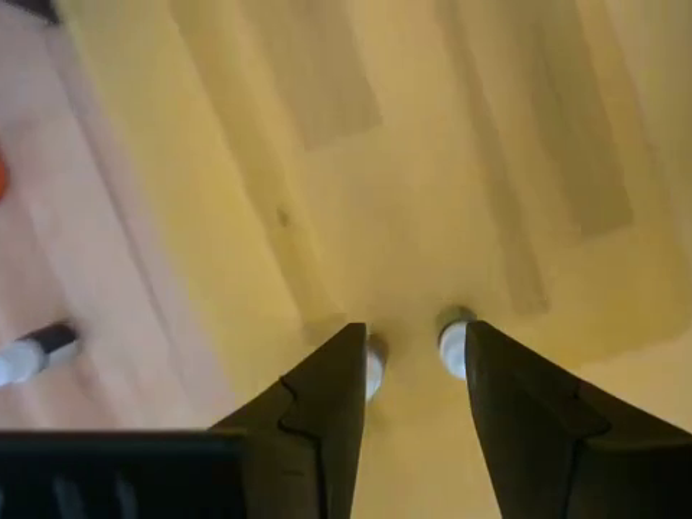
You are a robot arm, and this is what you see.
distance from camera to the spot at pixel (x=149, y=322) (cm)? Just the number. 23.3
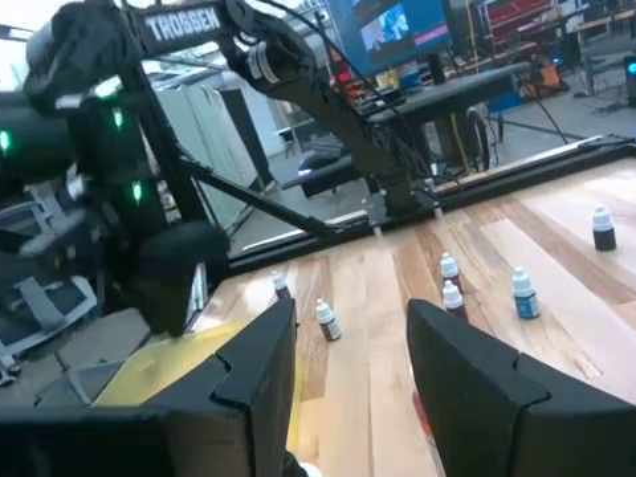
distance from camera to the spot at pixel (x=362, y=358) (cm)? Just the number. 43.2
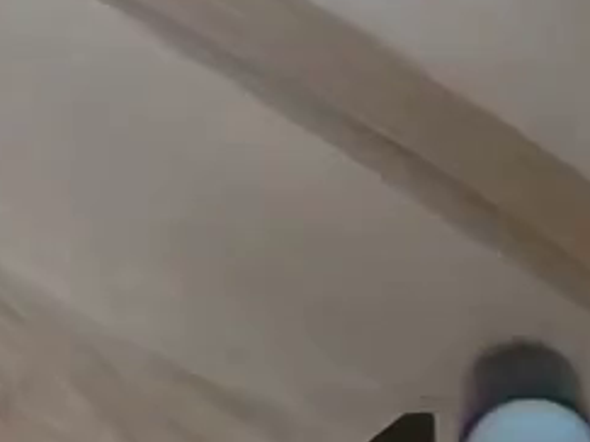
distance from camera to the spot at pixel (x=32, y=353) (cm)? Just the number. 13.7
